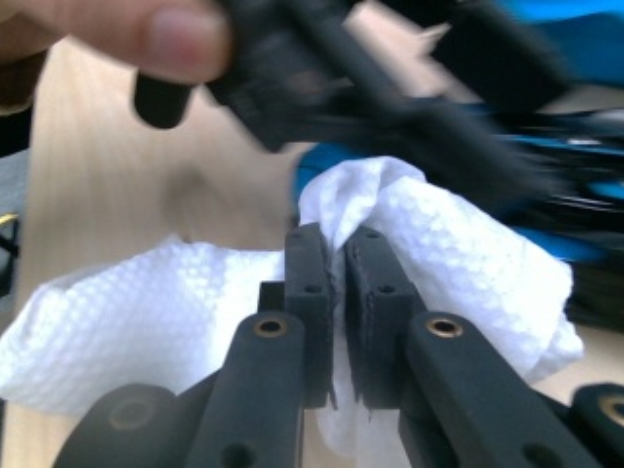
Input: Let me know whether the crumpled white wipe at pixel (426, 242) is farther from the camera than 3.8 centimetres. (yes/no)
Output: yes
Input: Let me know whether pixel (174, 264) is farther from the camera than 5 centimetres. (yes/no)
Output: yes
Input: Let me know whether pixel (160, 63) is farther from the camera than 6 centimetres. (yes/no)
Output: yes
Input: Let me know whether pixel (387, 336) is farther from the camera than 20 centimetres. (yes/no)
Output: no
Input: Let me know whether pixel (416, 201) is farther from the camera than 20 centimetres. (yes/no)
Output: no
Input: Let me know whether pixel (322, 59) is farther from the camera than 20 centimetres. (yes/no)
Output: no
